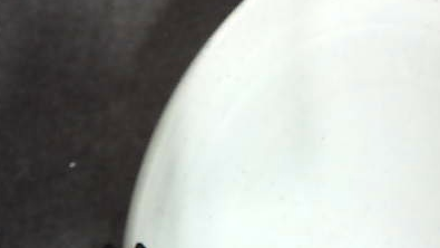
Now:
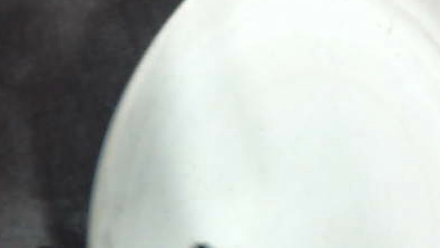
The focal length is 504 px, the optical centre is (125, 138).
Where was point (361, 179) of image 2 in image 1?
out of view
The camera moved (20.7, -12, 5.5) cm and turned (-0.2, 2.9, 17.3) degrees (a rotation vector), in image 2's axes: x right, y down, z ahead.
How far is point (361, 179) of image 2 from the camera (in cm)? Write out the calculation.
In image 1: out of view, so can't triangulate
Estimated depth ≈ 19.5 cm
